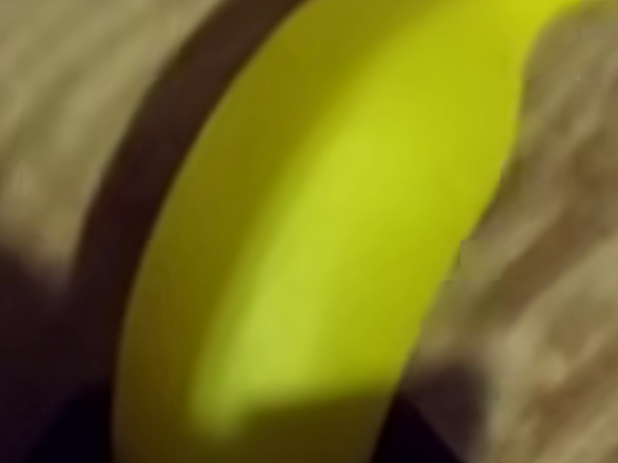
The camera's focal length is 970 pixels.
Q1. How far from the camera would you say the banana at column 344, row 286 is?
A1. 103 millimetres

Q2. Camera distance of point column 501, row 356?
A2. 156 millimetres

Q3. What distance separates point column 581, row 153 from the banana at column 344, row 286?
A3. 63 millimetres

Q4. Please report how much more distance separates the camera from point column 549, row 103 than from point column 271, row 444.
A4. 42 millimetres

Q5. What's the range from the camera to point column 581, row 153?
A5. 149 millimetres

